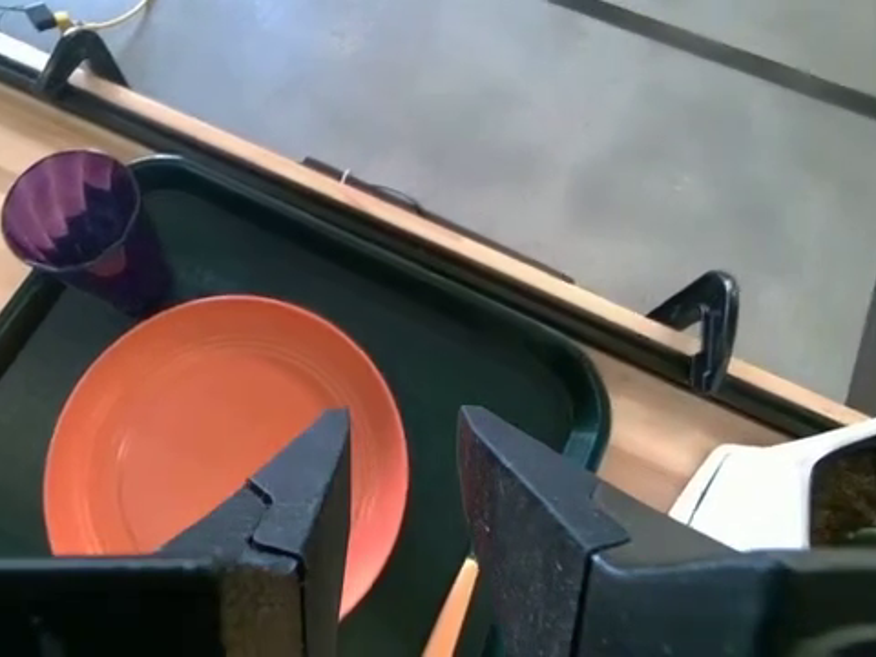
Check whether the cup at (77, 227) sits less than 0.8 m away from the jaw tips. yep
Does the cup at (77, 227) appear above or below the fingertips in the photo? above
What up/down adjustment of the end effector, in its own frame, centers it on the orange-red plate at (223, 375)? down: 135 mm
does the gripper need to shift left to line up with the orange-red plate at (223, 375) yep
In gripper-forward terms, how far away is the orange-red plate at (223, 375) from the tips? ~317 mm
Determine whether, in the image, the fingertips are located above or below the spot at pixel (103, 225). below
